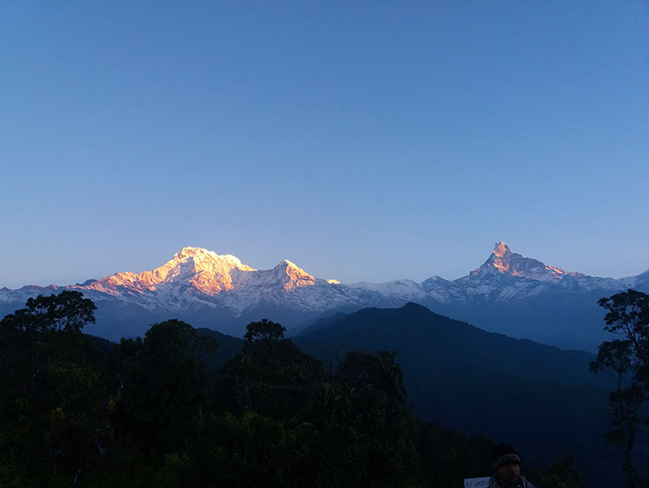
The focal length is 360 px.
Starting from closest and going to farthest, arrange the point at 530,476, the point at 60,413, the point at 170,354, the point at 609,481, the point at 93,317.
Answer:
1. the point at 60,413
2. the point at 170,354
3. the point at 530,476
4. the point at 93,317
5. the point at 609,481

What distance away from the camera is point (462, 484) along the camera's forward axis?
30.5 metres

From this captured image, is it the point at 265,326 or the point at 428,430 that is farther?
the point at 428,430

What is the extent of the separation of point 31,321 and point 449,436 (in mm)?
63949

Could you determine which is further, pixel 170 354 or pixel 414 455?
pixel 170 354

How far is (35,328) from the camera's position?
44.3m

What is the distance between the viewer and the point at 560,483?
18109 millimetres

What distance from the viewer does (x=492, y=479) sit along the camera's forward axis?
6.49 m

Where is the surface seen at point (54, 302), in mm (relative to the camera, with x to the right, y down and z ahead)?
(-35490, 7747, 47500)

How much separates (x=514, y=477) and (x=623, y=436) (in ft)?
132

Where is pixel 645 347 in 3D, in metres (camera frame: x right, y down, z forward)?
(30.27, 9.70, 33.97)

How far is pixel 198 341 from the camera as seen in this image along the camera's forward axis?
40000 millimetres

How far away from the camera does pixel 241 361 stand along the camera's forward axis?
34.1 meters

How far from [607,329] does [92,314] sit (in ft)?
217

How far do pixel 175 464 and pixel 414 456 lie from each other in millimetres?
12751

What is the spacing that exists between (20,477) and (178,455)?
819 centimetres

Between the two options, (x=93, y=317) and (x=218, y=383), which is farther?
(x=93, y=317)

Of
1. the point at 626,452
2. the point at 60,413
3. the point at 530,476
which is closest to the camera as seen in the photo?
the point at 60,413

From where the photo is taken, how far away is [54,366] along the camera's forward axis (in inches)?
896

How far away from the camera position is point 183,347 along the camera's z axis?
102 ft

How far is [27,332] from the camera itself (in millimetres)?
43500

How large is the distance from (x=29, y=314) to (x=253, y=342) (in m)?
27.7

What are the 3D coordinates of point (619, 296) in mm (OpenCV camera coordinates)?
(30933, 5451, 37875)
